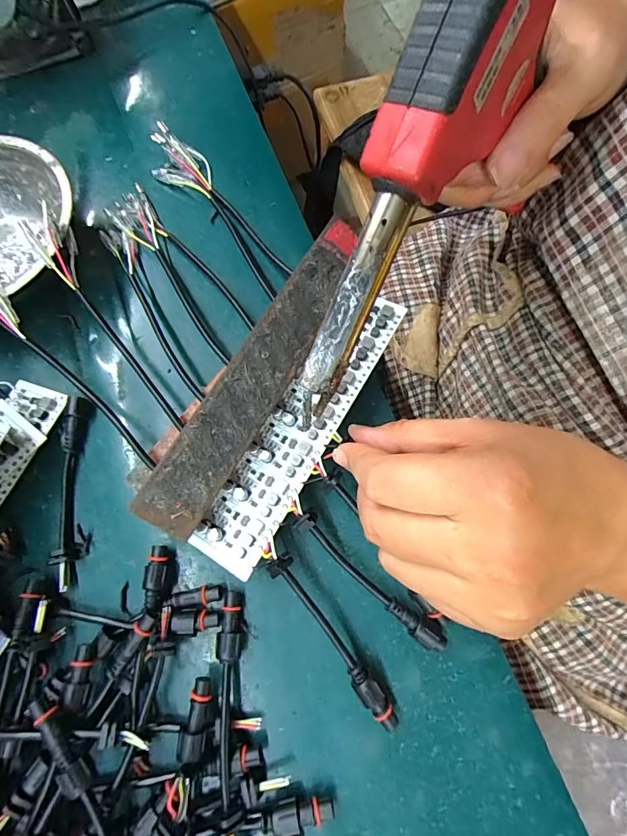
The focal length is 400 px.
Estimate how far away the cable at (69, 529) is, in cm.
23.0
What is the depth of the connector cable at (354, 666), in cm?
19.9
